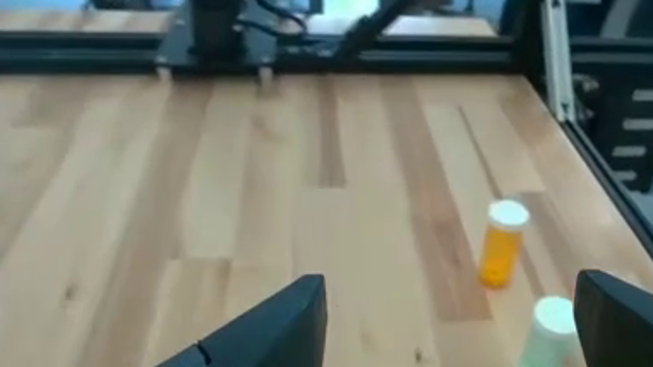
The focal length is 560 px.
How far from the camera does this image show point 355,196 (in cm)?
47.2

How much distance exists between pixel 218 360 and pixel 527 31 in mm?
656

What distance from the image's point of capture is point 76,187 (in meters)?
0.482

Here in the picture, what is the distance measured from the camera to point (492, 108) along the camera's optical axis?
0.600 m

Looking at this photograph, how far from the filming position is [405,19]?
0.789 m

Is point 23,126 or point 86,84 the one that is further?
point 86,84

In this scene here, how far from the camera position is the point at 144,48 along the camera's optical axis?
67.7 centimetres

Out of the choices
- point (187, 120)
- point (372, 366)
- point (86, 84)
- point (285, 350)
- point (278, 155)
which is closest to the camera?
point (285, 350)

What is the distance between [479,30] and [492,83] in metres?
0.149

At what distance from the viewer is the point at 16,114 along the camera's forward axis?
0.580 metres

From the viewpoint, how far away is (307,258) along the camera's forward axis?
1.353ft

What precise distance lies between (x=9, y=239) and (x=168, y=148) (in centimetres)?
14.9

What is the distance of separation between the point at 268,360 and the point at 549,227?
410 mm

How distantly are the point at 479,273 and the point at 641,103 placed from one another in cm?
46.4

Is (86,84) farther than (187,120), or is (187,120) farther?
(86,84)

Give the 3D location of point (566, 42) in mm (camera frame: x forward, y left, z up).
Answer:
(601, -271, 160)

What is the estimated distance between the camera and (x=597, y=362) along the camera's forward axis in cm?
8.9

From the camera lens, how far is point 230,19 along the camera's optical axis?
2.045ft

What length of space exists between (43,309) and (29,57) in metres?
0.369

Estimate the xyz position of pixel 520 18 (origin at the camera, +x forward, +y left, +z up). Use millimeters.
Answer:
(645, -233, 198)

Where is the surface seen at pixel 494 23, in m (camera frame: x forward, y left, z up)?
(0.787, -0.245, 0.233)

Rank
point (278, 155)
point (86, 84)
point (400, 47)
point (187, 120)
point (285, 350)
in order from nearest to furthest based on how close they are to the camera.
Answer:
1. point (285, 350)
2. point (278, 155)
3. point (187, 120)
4. point (86, 84)
5. point (400, 47)
